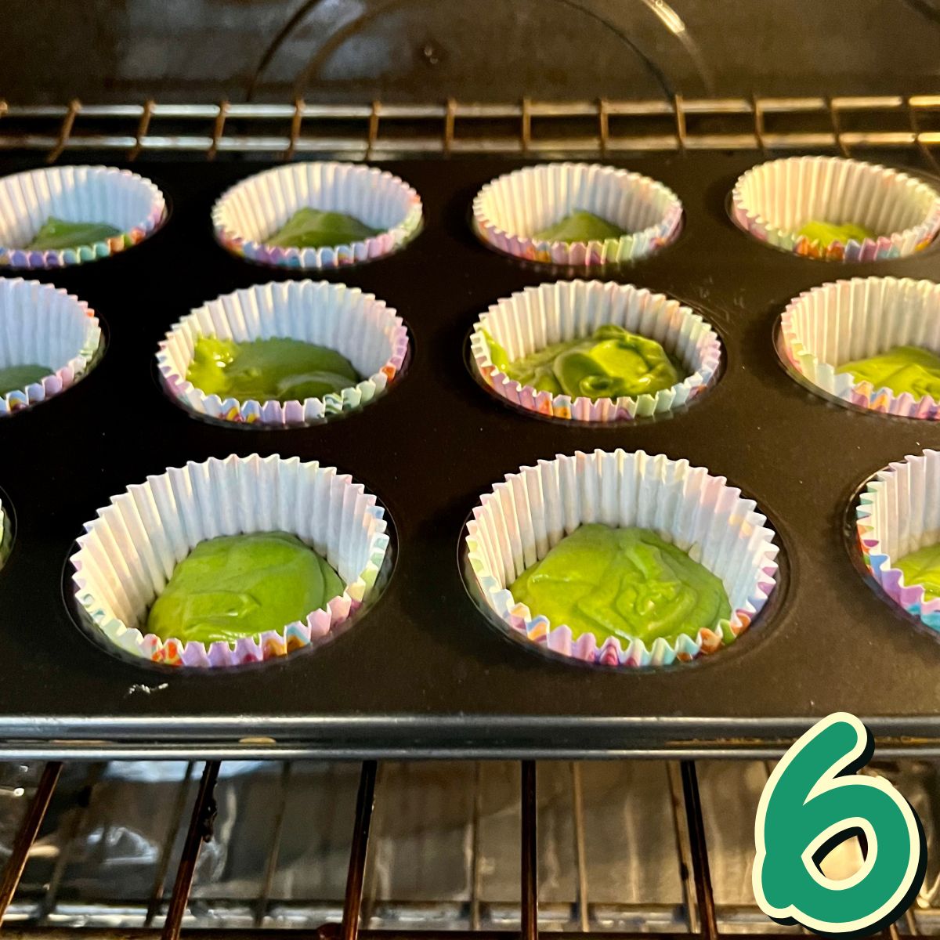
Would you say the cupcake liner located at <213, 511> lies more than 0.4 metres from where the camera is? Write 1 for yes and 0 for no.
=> 0
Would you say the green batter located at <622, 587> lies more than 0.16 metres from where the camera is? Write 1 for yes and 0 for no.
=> 1
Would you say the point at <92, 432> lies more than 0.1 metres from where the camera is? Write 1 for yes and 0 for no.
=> 1
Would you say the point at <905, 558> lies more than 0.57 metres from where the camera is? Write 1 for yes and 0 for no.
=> 0
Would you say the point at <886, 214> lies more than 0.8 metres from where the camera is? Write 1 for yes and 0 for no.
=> 0
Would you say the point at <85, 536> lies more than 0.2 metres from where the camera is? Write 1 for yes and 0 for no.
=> 1
